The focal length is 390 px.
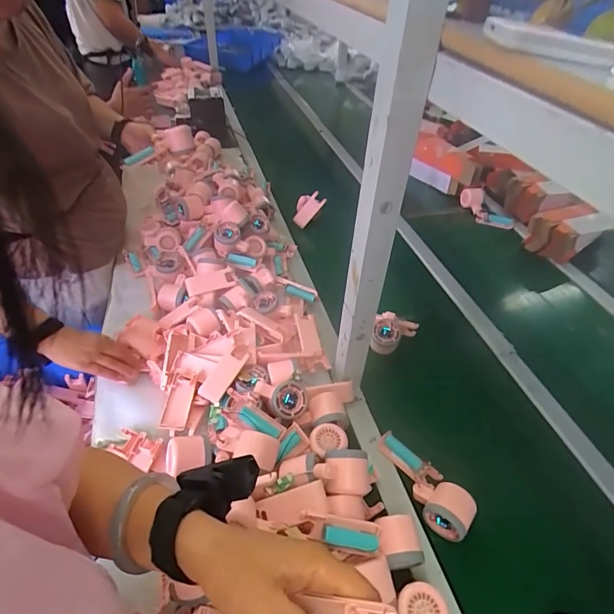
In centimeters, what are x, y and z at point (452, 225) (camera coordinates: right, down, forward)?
(44.3, -24.7, 120.0)

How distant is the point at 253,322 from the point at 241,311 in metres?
0.04

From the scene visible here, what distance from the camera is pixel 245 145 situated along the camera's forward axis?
1.39 meters

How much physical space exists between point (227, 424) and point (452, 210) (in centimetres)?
100.3

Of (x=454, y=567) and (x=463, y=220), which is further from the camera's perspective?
(x=463, y=220)

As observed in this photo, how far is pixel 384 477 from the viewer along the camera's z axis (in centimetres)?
60.0

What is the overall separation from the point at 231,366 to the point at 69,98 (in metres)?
0.62

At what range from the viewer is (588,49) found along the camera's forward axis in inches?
11.12

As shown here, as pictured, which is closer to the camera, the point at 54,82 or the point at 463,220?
the point at 54,82

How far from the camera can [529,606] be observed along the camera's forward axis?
56.8 cm

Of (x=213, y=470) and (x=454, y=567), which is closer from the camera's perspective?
(x=213, y=470)

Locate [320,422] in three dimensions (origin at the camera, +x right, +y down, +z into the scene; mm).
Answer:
(20, 179, 609)

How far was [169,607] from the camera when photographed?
1.518ft

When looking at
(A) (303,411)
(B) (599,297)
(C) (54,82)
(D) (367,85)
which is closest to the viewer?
(A) (303,411)

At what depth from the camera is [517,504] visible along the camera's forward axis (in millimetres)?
655

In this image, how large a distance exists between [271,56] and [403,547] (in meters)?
2.45

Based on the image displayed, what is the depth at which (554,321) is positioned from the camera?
1019mm

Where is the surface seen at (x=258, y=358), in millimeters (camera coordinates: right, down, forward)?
(-85, 89, 685)

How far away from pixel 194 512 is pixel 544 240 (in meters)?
1.06

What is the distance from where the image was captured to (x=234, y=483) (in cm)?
32.1

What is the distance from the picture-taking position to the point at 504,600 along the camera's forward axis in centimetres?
58.1

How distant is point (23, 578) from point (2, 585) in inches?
0.53

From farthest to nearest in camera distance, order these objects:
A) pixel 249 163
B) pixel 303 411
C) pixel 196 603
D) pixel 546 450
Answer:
pixel 249 163, pixel 546 450, pixel 303 411, pixel 196 603
